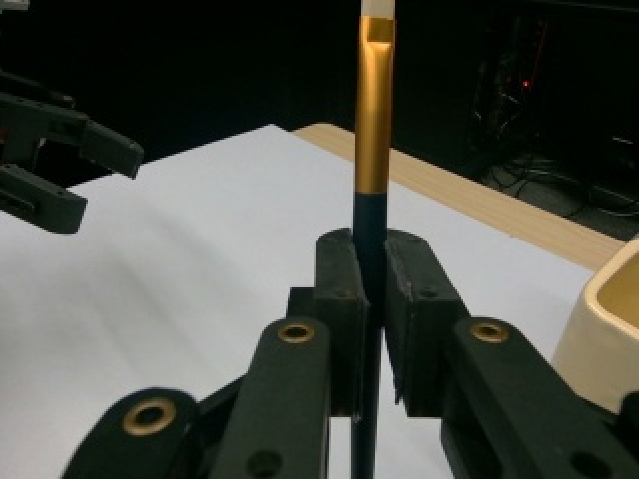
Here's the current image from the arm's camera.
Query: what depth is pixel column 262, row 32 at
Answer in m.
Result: 1.40m.
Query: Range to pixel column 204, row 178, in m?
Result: 0.53m.
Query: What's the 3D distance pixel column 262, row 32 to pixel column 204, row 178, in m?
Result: 1.06m.
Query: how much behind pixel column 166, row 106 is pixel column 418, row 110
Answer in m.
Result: 0.37m.
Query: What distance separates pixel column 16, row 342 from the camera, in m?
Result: 0.33m.
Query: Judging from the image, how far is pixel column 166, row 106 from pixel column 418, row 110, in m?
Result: 0.90m.
